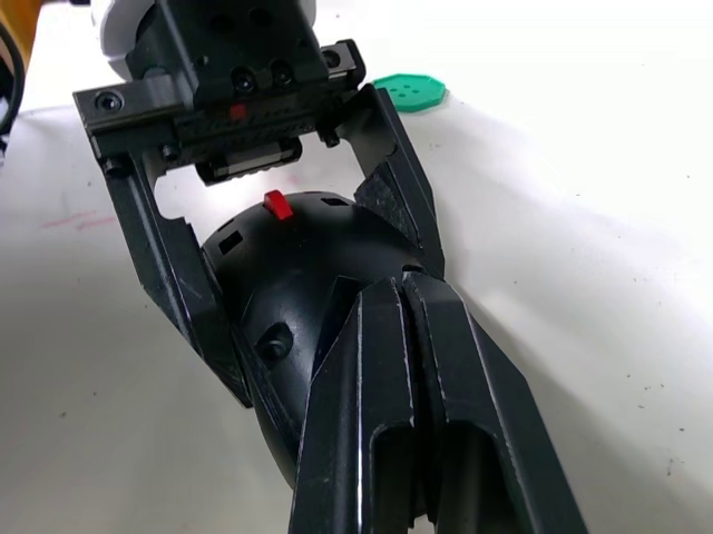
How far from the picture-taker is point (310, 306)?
0.109 metres

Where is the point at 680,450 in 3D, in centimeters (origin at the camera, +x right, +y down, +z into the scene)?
(7.7, 4.5, 10.3)

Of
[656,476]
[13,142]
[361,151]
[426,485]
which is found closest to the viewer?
[426,485]

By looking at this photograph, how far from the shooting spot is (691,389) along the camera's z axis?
11.4 centimetres

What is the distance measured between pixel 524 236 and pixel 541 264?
0.045 ft

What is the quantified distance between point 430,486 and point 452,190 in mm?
135

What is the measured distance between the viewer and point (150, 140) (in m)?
0.114

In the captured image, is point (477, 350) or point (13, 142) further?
point (13, 142)

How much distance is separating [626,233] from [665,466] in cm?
8.4

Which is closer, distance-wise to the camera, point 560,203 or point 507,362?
point 507,362

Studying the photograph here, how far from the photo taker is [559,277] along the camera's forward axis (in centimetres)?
14.3

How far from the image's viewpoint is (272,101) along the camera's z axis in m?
0.124

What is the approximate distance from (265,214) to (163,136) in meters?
0.038

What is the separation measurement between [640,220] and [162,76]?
167mm

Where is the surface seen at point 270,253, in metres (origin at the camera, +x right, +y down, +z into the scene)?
(-0.025, -0.003, 0.125)

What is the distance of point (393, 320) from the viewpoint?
0.238 ft

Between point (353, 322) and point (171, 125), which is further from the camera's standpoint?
point (171, 125)

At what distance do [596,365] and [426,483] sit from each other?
0.264 feet

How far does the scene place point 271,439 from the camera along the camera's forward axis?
0.101 metres

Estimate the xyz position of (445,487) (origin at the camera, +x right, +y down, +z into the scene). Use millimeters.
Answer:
(12, 32, 61)

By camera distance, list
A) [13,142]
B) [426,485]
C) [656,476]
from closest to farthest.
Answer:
1. [426,485]
2. [656,476]
3. [13,142]

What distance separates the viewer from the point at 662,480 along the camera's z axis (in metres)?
0.099

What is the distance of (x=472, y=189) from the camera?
0.587 feet
